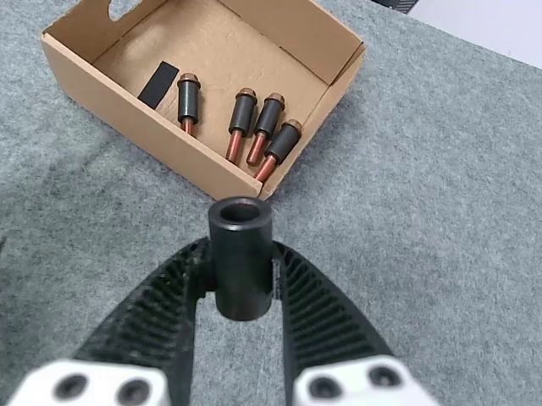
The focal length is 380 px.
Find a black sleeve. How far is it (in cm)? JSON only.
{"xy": [241, 258], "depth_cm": 12.0}
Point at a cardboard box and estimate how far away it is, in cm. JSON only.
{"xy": [170, 148], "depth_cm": 28.9}
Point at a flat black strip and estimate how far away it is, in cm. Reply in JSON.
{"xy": [158, 85], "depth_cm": 34.4}
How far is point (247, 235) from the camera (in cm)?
11.6
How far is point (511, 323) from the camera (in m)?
0.387
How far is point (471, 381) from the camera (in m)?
0.356
